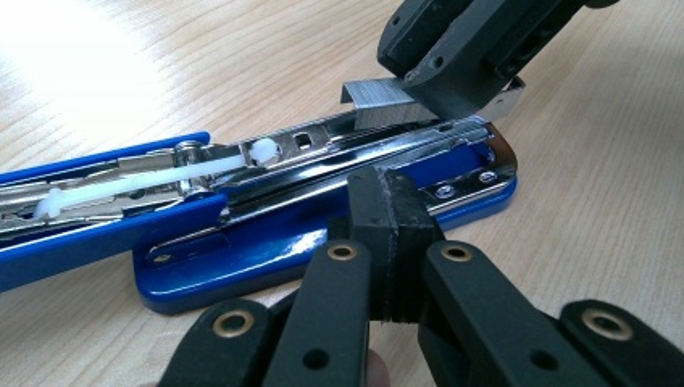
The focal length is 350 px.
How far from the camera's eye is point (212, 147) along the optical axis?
0.099m

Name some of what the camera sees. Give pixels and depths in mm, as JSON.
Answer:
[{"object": "open stapler", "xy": [323, 200], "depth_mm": 107}]

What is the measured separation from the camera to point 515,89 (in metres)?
0.114

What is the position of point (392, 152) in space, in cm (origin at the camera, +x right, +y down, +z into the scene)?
(1.6, -1.3, 11.3)

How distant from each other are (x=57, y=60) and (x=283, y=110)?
4.36 inches

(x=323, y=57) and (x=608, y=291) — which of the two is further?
(x=323, y=57)

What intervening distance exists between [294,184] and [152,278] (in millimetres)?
48

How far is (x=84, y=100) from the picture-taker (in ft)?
0.490

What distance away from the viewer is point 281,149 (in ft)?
0.328

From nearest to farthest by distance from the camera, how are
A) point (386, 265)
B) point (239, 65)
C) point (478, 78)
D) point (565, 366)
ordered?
point (565, 366) < point (386, 265) < point (478, 78) < point (239, 65)

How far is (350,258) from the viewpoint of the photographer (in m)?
0.054

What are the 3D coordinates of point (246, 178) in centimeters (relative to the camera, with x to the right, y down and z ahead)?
(-2.6, -0.4, 9.6)

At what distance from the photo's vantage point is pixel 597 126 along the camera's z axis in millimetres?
163

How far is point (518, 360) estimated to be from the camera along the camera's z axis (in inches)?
1.42

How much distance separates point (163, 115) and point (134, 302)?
80mm

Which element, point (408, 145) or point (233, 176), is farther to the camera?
point (408, 145)

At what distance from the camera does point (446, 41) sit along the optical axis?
0.284 feet

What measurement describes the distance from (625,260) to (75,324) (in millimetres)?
181
